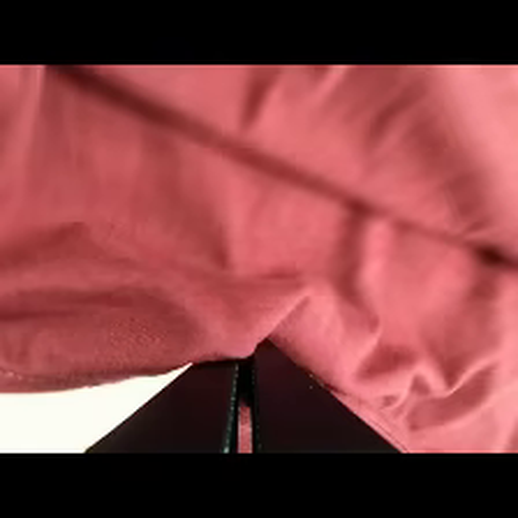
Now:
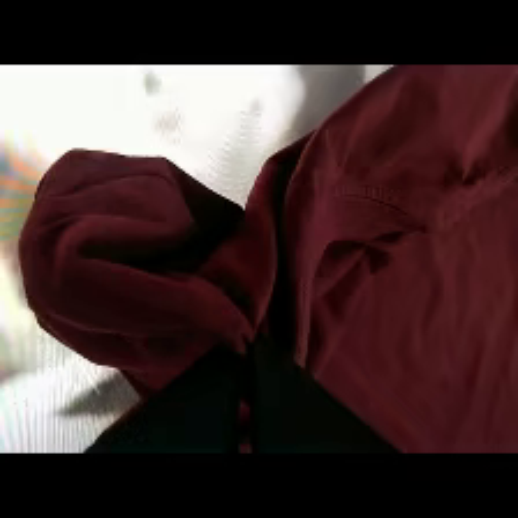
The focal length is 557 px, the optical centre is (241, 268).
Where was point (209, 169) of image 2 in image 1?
out of view
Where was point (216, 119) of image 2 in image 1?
out of view
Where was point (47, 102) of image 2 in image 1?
out of view
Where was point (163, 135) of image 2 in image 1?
out of view
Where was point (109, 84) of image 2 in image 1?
out of view
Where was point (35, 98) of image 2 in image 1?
out of view
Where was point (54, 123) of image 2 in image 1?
out of view
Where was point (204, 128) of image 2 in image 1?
out of view
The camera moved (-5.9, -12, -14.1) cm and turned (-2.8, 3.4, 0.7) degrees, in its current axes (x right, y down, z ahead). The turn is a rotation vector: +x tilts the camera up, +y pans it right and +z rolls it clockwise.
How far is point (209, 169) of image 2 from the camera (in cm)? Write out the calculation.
Match in image 1: out of view, so can't triangulate
Depth by eye ≈ 25.1 cm
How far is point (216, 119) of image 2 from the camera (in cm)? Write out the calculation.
Match in image 1: out of view, so can't triangulate
Depth by eye ≈ 24.6 cm
